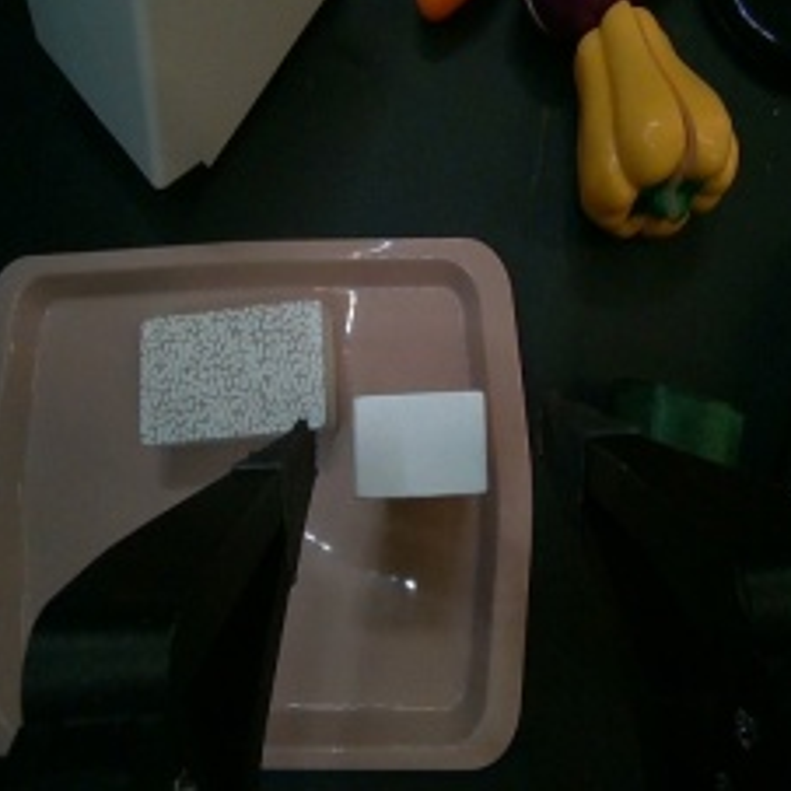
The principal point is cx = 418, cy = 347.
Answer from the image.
Question: Report the vector from the camera to the yellow pepper as three numbers in centimetres, with axes x forward, y right, z down.
Answer: (16.0, 6.9, -4.9)

